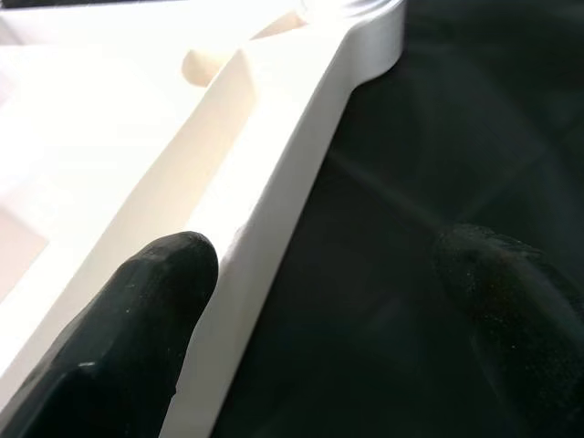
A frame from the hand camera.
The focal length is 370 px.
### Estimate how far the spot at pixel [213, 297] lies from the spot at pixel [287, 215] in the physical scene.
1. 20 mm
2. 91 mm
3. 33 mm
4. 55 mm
4.

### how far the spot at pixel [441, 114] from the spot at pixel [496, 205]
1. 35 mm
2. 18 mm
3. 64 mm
3.

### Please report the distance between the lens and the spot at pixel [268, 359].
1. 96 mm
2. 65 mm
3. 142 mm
3.

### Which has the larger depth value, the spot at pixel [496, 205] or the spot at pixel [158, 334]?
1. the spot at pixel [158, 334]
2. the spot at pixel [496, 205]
2.

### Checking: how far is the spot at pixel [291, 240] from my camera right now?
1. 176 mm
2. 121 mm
1.

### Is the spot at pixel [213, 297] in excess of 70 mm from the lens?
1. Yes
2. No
1.

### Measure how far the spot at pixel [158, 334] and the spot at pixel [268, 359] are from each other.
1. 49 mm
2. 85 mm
2.

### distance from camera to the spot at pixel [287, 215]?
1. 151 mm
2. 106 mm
1.

